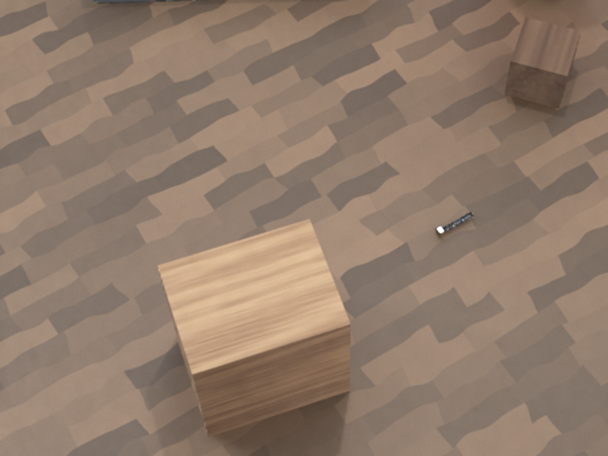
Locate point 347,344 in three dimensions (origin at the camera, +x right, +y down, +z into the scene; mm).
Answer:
(17, 46, 532)

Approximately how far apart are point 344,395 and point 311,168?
116 millimetres

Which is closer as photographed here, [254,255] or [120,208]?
[254,255]

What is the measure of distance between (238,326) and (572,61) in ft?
0.732

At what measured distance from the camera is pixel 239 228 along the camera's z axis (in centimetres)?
61.6

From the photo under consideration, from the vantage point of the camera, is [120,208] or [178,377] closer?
[178,377]

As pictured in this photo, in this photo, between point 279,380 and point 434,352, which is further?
point 434,352

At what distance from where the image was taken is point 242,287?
52.5cm

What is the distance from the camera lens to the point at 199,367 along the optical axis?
0.509 m

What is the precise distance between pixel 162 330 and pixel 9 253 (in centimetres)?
8.3

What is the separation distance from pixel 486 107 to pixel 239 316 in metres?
0.193

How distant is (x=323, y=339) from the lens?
1.706 feet

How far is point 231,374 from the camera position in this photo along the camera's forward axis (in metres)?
0.520

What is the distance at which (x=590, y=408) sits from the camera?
1.869ft

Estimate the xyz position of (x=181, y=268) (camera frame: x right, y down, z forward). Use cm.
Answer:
(-4.8, 1.6, 52.9)

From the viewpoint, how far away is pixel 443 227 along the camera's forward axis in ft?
2.002

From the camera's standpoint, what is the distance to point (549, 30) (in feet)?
2.075

